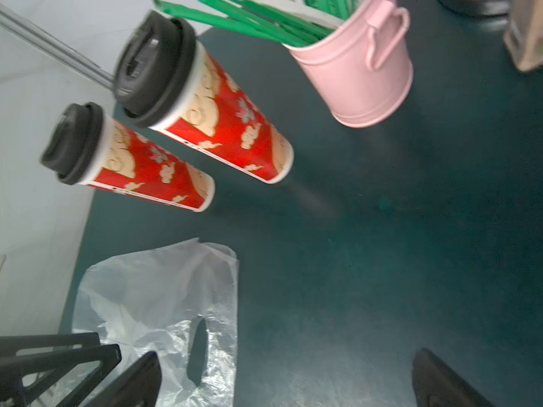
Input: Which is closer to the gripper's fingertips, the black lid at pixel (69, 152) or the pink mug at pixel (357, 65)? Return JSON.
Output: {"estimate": "pink mug"}
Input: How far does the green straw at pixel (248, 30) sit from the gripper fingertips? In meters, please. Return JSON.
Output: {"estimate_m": 0.220}
